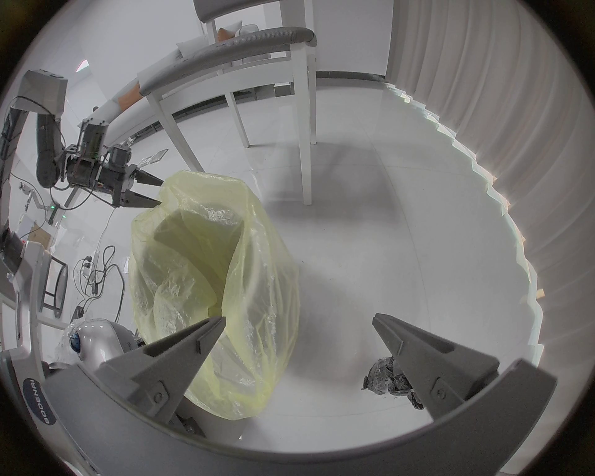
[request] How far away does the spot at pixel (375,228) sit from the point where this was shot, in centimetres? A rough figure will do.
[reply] That's 45 cm.
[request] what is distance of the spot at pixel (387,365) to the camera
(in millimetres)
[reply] The depth is 219 mm.
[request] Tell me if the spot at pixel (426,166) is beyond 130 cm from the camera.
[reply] no
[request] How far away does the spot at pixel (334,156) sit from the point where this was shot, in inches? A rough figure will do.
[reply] Roughly 24 in.
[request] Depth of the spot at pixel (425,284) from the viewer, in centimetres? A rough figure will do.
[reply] Looks like 36 cm.
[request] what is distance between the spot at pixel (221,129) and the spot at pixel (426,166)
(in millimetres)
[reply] About 1222 mm.
